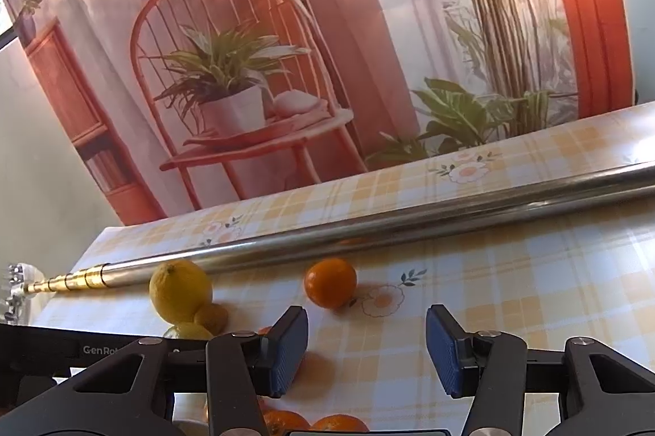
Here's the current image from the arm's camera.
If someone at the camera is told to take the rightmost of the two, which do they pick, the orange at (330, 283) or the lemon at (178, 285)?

the orange

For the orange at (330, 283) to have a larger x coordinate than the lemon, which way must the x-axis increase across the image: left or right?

right

